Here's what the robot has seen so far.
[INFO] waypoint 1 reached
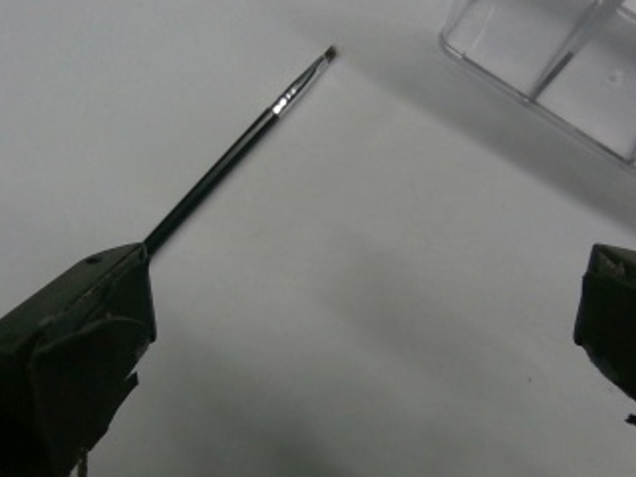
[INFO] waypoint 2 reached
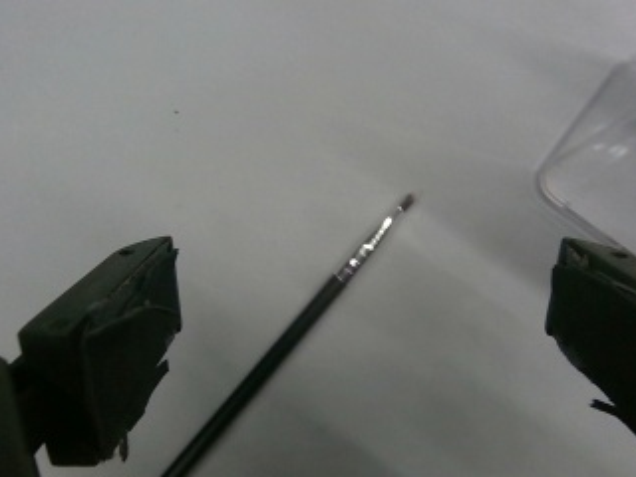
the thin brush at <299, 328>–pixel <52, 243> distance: 8.9 cm
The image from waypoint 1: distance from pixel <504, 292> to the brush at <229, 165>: 10.8 cm
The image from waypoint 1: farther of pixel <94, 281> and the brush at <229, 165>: the brush at <229, 165>
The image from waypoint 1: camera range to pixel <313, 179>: 15.9 cm
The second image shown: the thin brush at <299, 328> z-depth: 13.8 cm
